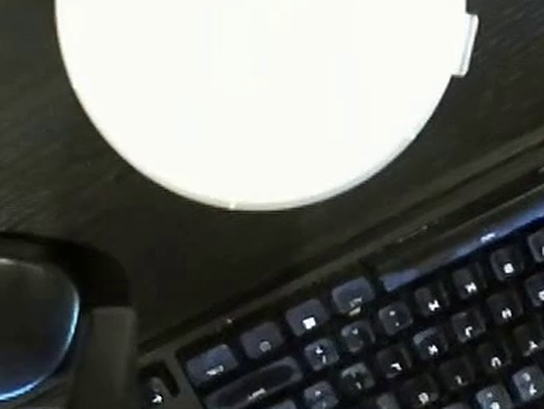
### From the camera, how far is the spot at (136, 4)?
26 centimeters.

### From the camera, how far is the spot at (17, 312)?
46 centimeters.

### From the camera, how far is the spot at (287, 57)?
27 centimeters.

### From the camera, how far is the spot at (520, 285)?
49 centimeters.

### From the camera, how far is the spot at (127, 44)?
26 centimeters.

